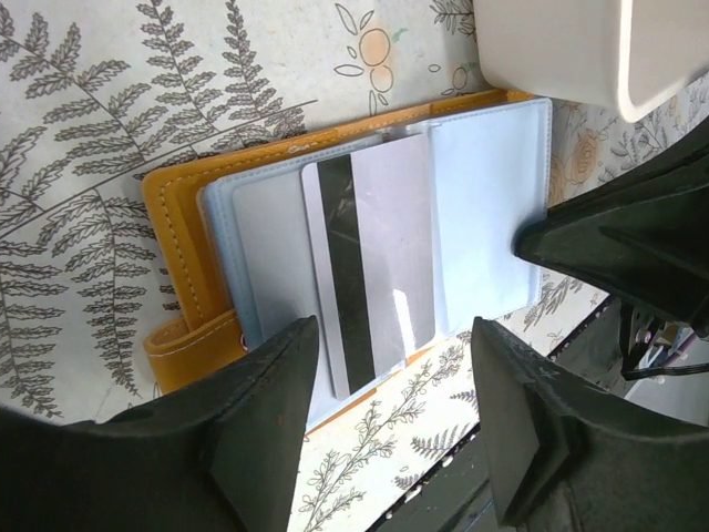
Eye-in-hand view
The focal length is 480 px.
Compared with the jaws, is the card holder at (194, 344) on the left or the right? Left.
